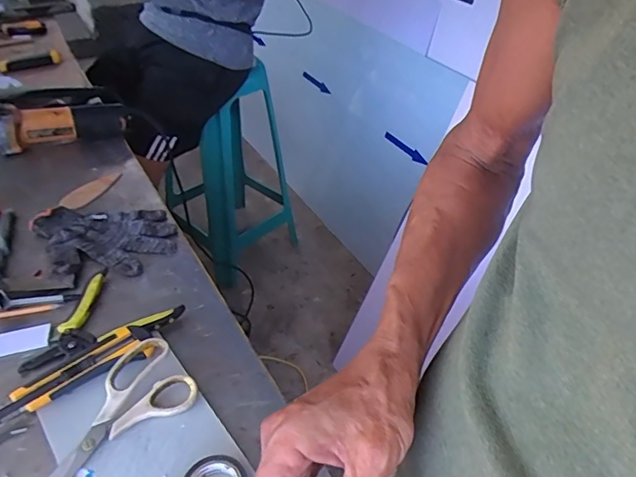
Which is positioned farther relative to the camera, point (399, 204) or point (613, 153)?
point (399, 204)

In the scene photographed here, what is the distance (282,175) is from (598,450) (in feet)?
5.70

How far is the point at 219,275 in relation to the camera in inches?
62.90

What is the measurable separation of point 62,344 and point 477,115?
502mm

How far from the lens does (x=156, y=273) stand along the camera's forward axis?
2.199 feet

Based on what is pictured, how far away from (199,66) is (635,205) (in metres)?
1.21

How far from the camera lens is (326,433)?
256 mm

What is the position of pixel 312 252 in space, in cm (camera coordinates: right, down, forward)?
(-2.0, 5.4, 187.2)

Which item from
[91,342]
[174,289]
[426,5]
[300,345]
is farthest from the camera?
[426,5]

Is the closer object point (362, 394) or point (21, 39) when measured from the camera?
point (362, 394)

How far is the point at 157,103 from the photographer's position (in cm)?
119.3

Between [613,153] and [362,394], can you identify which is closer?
[613,153]

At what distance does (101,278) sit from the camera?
0.64m

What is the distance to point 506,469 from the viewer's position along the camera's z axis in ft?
0.71

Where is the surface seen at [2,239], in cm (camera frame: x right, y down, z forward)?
(-42.2, 0.1, 68.2)

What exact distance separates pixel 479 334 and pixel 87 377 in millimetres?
429

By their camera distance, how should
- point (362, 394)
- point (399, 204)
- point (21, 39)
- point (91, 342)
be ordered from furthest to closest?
point (399, 204)
point (21, 39)
point (91, 342)
point (362, 394)

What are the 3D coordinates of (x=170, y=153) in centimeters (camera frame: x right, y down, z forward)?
(-38.9, -22.6, 131.8)

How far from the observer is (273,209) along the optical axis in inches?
86.23

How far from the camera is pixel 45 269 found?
658mm

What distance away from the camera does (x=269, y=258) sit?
1.76m

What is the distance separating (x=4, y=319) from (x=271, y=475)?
0.49m

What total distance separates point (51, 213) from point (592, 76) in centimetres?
72.2
